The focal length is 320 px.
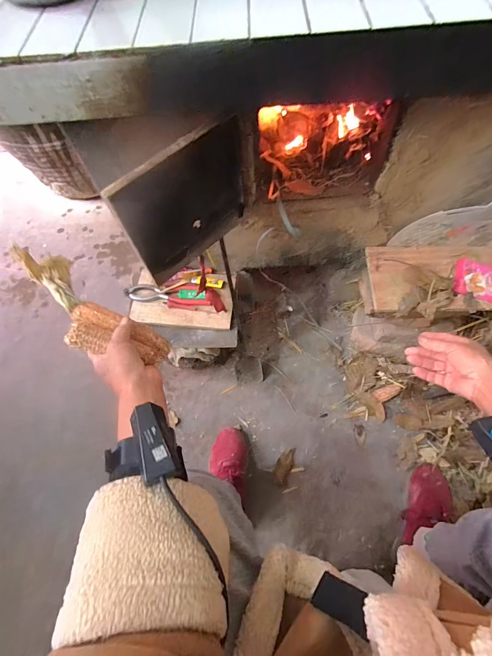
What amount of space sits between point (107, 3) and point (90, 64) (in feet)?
0.33

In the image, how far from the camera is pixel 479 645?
0.351 feet

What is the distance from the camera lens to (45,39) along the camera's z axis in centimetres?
32.4

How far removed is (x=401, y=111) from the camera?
43.3cm

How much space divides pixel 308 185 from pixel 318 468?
2.010 ft

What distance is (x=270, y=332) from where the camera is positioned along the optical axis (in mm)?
911

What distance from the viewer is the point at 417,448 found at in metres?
0.75

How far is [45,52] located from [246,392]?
0.71 meters

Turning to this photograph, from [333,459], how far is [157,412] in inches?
22.86

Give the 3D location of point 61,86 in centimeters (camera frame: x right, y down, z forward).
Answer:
(-19.7, -25.7, 34.0)

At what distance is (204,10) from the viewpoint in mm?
332

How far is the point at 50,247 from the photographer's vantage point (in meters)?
1.08

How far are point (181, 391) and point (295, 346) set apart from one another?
330 mm

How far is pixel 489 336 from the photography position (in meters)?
0.64

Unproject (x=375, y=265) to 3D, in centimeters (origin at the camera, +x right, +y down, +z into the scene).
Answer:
(26.8, -13.0, 66.1)

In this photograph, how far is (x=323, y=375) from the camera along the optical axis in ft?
2.78

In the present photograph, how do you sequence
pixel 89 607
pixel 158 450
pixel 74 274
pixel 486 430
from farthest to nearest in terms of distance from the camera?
pixel 74 274 > pixel 486 430 > pixel 158 450 > pixel 89 607

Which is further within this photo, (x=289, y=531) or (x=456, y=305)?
(x=289, y=531)

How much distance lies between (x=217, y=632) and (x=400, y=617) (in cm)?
15.1

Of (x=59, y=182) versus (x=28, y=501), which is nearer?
(x=28, y=501)

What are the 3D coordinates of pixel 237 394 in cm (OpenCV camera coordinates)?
(-2.1, 17.3, 83.6)

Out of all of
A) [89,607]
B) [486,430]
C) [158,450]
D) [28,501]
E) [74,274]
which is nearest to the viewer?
[89,607]

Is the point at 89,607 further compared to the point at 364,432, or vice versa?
the point at 364,432
